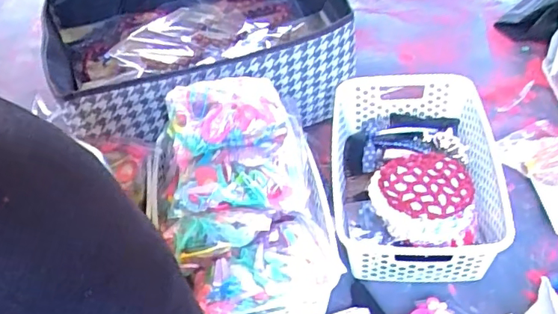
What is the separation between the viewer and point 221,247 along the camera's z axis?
53.8 centimetres

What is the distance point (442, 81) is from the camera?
2.417 feet

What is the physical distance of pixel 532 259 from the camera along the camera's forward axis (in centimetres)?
64.7

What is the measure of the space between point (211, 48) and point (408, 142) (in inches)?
12.32

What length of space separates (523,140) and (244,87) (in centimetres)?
41.4

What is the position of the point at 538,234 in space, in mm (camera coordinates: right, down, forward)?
(324, 97, 661)

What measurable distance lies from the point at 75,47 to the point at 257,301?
58.3 centimetres

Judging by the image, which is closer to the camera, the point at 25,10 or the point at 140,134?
the point at 140,134

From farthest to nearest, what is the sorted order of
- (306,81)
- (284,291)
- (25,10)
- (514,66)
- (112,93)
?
(25,10)
(514,66)
(306,81)
(112,93)
(284,291)

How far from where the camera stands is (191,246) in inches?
21.46

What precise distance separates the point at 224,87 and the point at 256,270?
20.5 cm

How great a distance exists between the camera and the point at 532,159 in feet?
2.365

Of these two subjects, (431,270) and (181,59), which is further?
(181,59)

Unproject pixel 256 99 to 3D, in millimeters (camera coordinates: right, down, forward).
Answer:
(-24, -64, 583)

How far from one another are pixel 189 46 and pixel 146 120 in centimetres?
14.1

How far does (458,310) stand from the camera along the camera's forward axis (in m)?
0.601

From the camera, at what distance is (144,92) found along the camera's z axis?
0.659m

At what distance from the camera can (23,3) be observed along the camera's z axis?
1240mm

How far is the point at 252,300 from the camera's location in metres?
0.520

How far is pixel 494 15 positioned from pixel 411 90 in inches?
13.68

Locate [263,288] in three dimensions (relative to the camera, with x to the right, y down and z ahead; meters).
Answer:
(-0.015, 0.129, 0.517)

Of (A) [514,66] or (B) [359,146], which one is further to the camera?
(A) [514,66]

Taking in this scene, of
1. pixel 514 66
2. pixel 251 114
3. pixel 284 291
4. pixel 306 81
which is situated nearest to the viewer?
pixel 284 291
